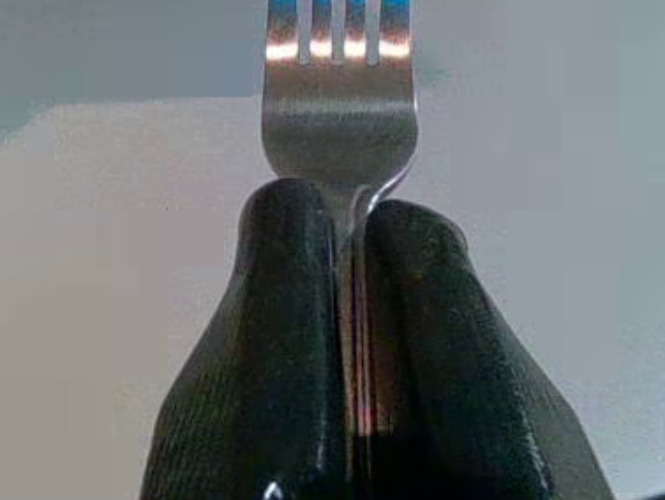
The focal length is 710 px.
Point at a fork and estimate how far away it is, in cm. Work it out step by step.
Position in the image: (337, 106)
Edge pixels: (276, 171), (410, 164)
Span in the image = √((410 - 276)² + (171 - 164)²) = 134 px
Actual span ≈ 2.2 cm
Distance from the camera = focal length · actual span / span in the image = 710 · 2.2 / 134 = 11.7 cm
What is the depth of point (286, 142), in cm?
12.2
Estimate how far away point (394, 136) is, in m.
0.120
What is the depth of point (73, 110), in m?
0.335
